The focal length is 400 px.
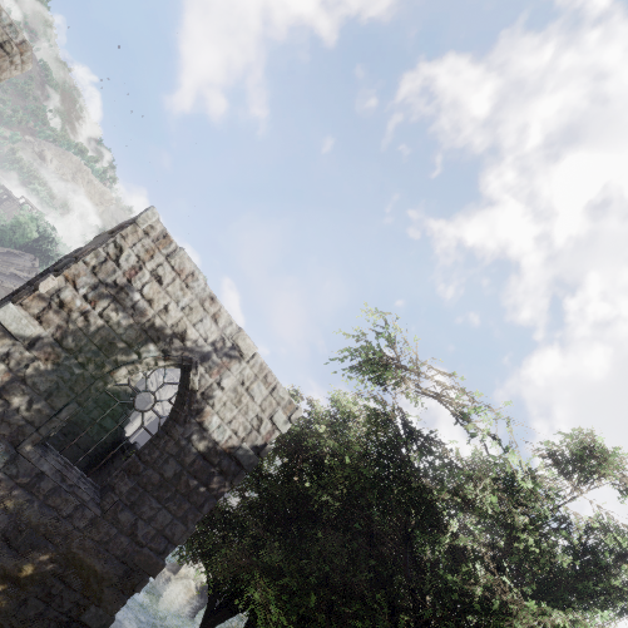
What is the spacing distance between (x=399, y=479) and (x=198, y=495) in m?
4.42

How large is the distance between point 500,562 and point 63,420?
8883mm

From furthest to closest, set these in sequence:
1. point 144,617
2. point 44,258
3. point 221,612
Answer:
point 44,258 → point 144,617 → point 221,612

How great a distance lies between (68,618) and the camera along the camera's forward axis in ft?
24.2

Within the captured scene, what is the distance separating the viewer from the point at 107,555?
770 cm

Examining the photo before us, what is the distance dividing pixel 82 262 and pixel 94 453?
8.22 m

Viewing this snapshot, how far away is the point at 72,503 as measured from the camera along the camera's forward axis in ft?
23.7

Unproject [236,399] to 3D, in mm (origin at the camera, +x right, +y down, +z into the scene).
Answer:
(-1840, 1966, 9108)

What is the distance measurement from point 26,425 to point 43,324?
1815 millimetres

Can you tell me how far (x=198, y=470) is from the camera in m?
8.72

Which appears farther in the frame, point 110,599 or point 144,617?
point 144,617

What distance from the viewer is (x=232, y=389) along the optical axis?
9.03 m

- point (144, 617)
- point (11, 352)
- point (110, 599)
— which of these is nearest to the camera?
point (11, 352)

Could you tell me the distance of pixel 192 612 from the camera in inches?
1200

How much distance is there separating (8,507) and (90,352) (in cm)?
296

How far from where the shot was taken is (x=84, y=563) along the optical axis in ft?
24.4

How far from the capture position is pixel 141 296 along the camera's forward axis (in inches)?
301

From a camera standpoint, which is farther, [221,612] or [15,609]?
[221,612]

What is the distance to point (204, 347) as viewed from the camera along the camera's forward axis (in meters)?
8.54

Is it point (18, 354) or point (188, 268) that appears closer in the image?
point (18, 354)

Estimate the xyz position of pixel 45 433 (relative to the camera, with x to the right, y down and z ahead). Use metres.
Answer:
(-4.86, 2.15, 6.85)

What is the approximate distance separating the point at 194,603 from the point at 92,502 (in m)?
29.5

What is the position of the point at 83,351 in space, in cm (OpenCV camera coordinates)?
(-431, 70, 711)
